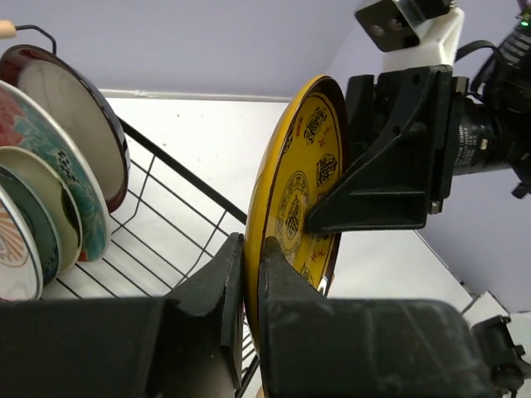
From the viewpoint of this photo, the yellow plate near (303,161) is 182 millimetres away.
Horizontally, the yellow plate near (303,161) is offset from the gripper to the right.
